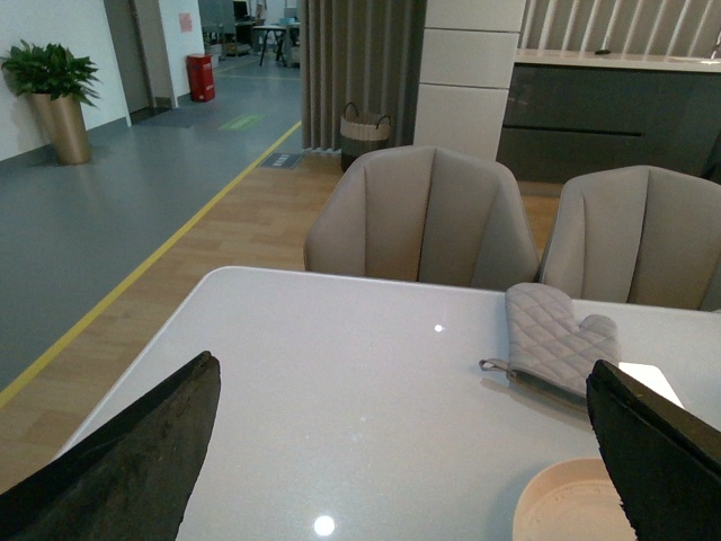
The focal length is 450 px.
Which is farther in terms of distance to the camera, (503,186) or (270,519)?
(503,186)

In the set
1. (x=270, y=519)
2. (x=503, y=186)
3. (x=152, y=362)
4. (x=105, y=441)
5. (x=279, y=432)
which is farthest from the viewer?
(x=503, y=186)

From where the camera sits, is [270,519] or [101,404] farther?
[101,404]

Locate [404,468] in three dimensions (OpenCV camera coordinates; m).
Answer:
(0.047, 0.202, 0.471)

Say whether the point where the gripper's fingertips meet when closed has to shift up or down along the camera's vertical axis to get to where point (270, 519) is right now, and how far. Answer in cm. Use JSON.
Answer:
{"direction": "down", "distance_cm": 20.6}

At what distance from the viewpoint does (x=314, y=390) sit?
1.870 ft

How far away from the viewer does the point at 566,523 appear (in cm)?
41.3

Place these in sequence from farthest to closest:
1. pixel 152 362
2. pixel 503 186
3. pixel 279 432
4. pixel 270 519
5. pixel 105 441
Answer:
pixel 503 186 → pixel 152 362 → pixel 279 432 → pixel 270 519 → pixel 105 441

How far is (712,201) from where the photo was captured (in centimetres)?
80.6

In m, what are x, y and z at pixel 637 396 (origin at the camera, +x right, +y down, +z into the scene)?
(0.052, 0.023, 0.084)

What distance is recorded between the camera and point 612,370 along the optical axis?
93mm

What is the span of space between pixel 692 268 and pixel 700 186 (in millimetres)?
152

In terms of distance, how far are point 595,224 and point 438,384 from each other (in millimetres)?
483

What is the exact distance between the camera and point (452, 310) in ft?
2.449

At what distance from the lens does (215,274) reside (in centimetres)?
82.6

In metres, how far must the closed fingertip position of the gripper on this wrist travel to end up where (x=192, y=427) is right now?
0.045

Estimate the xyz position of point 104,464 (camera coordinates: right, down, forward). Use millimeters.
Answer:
(-37, 27, 65)

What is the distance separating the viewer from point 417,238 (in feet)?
2.923

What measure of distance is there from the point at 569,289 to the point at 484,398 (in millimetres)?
386

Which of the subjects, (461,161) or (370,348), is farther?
(461,161)

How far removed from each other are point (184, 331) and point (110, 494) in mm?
649

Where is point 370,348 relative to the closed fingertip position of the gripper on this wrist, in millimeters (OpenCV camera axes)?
(6, 82, 544)

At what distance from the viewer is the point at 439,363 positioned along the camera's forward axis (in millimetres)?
619

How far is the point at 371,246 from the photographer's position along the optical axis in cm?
89.9

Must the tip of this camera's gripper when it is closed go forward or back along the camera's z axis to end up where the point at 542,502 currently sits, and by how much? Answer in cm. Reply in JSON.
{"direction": "forward", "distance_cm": 32.8}

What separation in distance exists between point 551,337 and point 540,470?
210 mm
